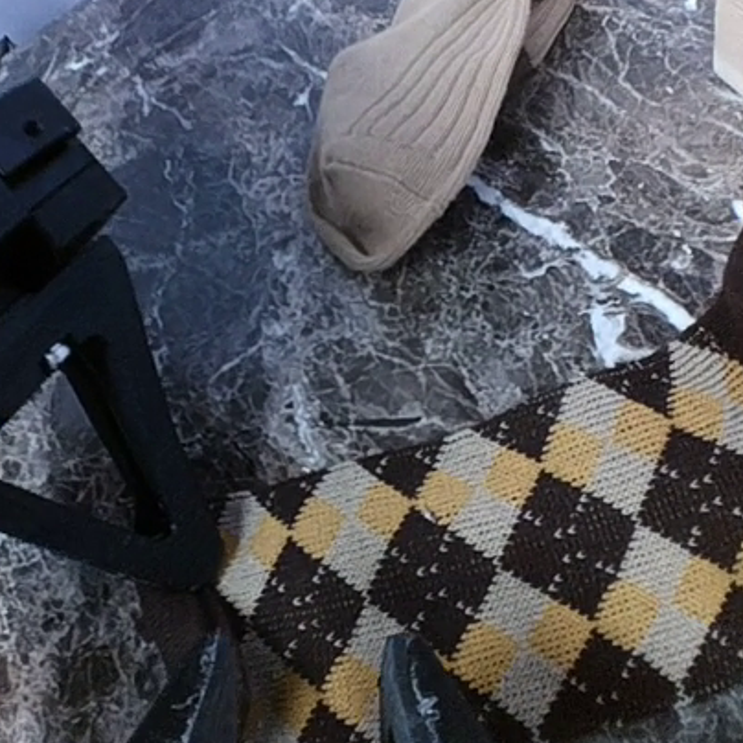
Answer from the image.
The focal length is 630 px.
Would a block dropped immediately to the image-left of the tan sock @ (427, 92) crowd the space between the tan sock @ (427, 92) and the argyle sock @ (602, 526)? no
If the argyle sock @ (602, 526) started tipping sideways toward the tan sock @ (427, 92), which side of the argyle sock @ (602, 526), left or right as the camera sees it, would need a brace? left
